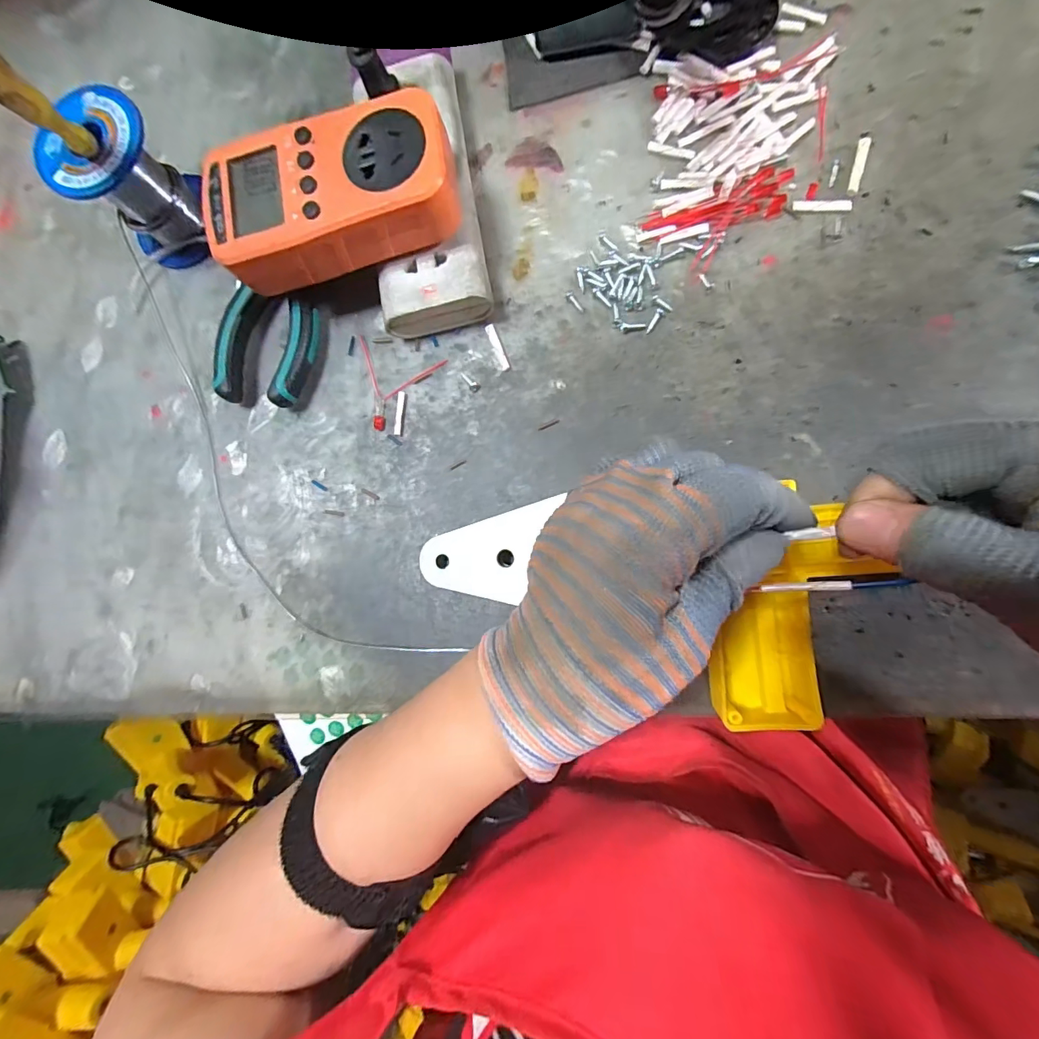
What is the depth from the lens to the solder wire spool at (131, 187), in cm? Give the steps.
Edges: (35, 133), (209, 255)
Real size parallel to the image plane ≈ 12.8 cm
Apparent size = √((209 - 35)² + (255 - 133)²) = 213 px
Focal length ≈ 440 px
Depth = focal length × real size / apparent size = 440 × 12.8 / 213 = 26.4 cm
